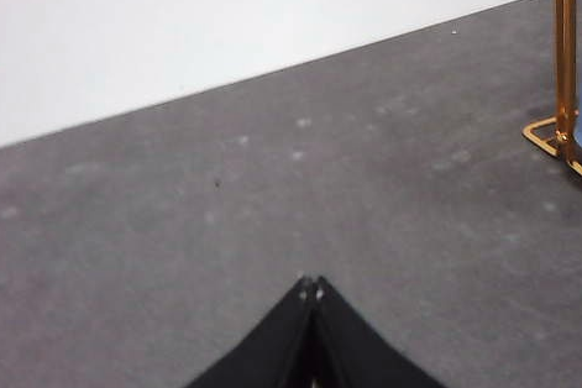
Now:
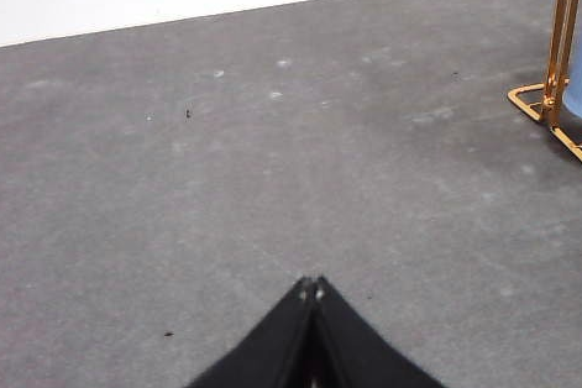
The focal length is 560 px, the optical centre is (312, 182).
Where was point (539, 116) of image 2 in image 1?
[555, 151]
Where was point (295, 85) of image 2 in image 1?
[316, 144]
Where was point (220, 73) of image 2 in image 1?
[244, 139]
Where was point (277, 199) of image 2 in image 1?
[308, 260]
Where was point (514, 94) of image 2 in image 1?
[529, 130]
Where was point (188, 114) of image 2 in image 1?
[217, 183]
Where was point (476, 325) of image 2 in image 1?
[512, 372]
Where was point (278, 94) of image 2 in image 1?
[301, 154]
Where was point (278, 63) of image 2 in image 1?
[298, 123]
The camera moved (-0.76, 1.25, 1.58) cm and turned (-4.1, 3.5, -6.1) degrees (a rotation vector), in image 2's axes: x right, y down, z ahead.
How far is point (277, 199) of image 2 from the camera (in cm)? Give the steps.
In image 1: (308, 260)
Lens distortion: small
Without the rotation = (308, 260) rotated by (4.1, -3.5, 6.1) degrees = (268, 217)
Shift in y = 217 - 199 = 18 px
Pixels from centre = 217 - 182 = 35 px
Depth = (focal length * move down - pixels from centre * move ahead) / shift = (560 * 1.25 - 35 * 1.58) / 18 = (700 - 55.3) / 18 = 644.7 / 18 = 35.8 cm
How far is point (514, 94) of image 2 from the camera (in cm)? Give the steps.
In image 1: (529, 130)
Lens distortion: small
Without the rotation = (529, 130) rotated by (4.1, -3.5, 6.1) degrees = (498, 112)
Shift in y = 112 - 94 = 18 px
Pixels from centre = 112 - 182 = -70 px
Depth = (focal length * move down - pixels from centre * move ahead) / shift = (560 * 1.25 - (-70) * 1.58) / 18 = (700 - (-110.6)) / 18 = 810.6 / 18 = 45.0 cm
